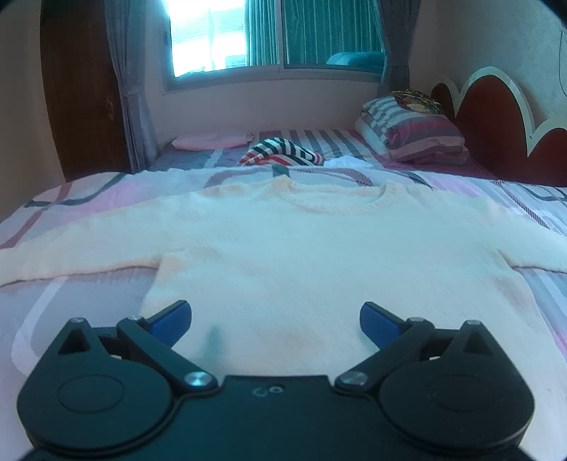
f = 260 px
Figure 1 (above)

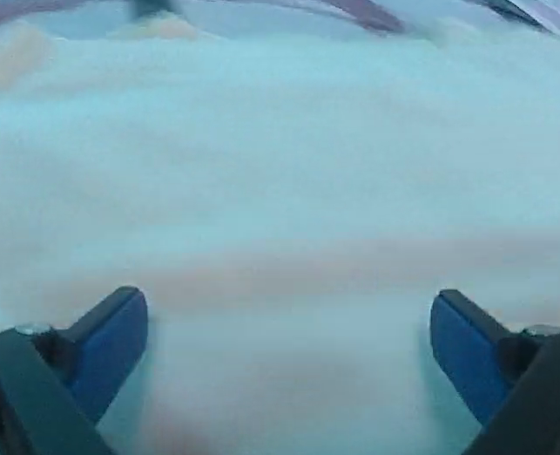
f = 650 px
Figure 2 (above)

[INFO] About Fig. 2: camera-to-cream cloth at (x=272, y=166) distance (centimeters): 24.5
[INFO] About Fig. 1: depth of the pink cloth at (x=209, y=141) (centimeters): 152.1
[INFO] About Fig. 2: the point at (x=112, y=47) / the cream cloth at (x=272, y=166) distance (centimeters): 11.2
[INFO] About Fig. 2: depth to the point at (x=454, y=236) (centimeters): 22.3
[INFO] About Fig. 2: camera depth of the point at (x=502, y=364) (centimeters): 10.8
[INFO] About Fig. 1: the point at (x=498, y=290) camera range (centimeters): 18.0
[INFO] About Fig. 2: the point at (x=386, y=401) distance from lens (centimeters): 17.1
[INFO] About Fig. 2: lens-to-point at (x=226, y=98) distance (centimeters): 27.6
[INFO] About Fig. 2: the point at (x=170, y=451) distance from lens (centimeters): 15.3
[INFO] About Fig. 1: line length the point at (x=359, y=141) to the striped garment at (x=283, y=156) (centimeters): 84.0
